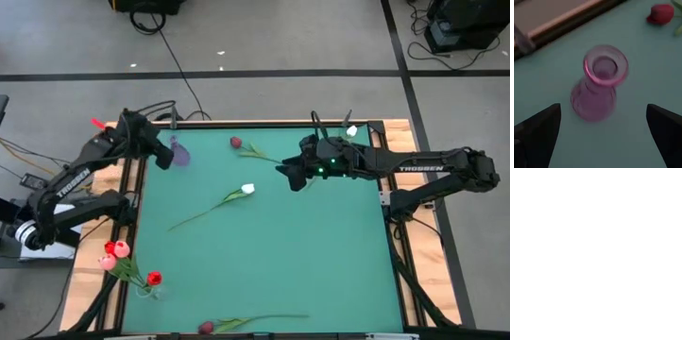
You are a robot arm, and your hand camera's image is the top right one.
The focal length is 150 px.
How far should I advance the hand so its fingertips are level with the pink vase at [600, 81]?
Something like 3.1 centimetres.
